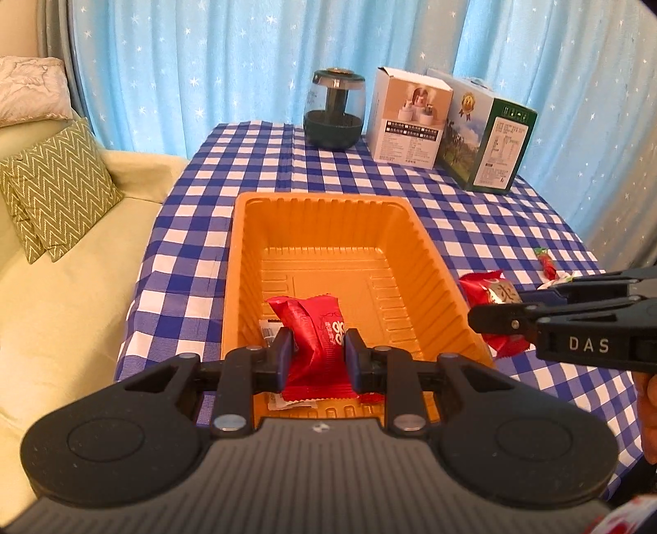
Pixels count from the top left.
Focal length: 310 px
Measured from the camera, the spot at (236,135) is 62.0 centimeters away.
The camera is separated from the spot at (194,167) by 49.7 centimeters.
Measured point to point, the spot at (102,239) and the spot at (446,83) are 104.7 centimeters apart.
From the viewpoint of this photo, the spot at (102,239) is 78.8 centimeters away.
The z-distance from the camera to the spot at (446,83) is 51.6 centimeters.
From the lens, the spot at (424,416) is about 6.3 centimeters away.
